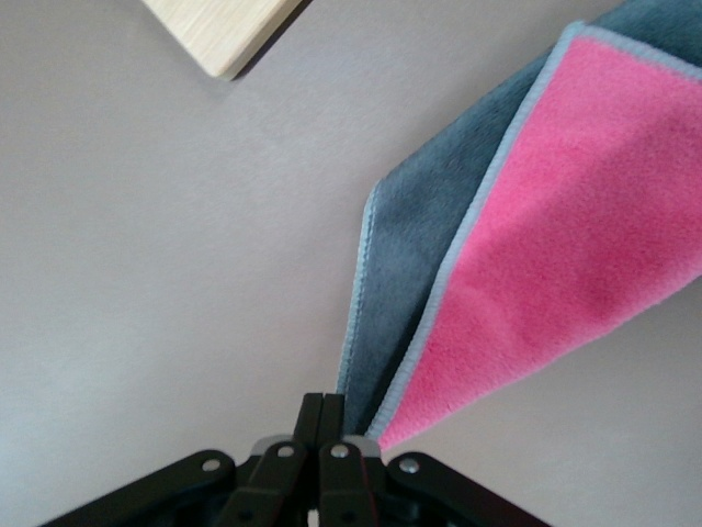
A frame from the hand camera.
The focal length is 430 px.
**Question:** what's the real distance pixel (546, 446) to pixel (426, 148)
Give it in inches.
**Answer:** roughly 7.5 in

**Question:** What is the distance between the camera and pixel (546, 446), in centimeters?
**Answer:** Pixel (546, 446) sits about 25.2 cm away.

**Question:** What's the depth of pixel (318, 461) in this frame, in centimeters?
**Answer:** The camera is 11.5 cm from pixel (318, 461).

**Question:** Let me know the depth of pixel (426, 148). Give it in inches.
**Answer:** I'd estimate 8.0 in.

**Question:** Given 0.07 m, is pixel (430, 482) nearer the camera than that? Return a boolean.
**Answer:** False

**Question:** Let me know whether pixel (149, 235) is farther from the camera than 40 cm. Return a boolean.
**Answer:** False

